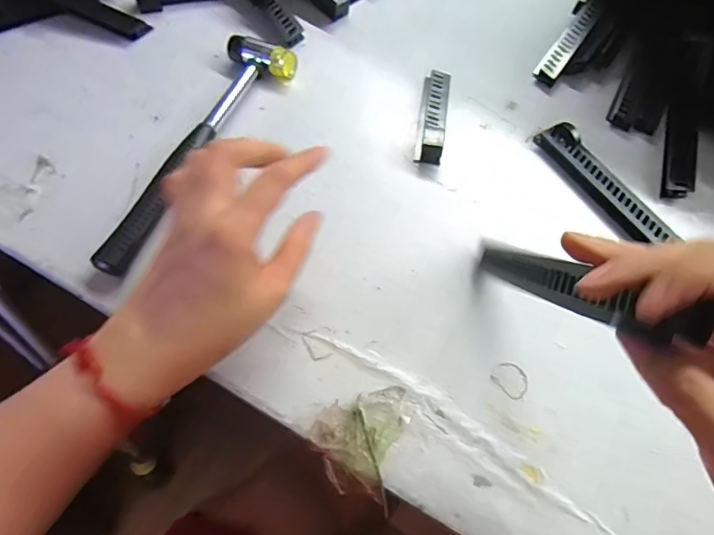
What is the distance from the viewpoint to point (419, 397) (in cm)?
30.0

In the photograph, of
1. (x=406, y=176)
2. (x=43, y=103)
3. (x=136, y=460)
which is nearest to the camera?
(x=406, y=176)

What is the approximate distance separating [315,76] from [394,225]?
6.95 inches

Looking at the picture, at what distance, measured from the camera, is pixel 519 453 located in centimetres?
28.1

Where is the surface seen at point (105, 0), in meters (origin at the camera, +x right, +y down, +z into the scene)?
(-0.245, -0.263, 0.485)

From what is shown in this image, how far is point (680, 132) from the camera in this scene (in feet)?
1.260

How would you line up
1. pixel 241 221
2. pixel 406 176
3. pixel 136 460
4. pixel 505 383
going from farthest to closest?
1. pixel 136 460
2. pixel 406 176
3. pixel 505 383
4. pixel 241 221

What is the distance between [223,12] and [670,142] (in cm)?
43.9

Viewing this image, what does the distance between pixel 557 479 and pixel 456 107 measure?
0.310m

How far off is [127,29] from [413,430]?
1.444 feet

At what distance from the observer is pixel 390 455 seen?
28.5 centimetres

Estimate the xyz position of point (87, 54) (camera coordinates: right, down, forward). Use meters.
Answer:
(-0.237, -0.190, 0.440)

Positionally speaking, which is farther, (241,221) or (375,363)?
(375,363)

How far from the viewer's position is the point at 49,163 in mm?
392

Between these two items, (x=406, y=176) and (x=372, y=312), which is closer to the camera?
(x=372, y=312)

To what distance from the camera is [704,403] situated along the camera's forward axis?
144 mm

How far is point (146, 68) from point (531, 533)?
18.71 inches

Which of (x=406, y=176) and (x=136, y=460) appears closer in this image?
(x=406, y=176)

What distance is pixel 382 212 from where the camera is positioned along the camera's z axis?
0.361m

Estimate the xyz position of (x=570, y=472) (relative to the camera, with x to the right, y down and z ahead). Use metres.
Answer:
(0.132, 0.127, 0.275)

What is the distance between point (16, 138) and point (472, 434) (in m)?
0.415

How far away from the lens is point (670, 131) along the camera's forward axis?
38.6 centimetres

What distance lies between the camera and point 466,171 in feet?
1.251
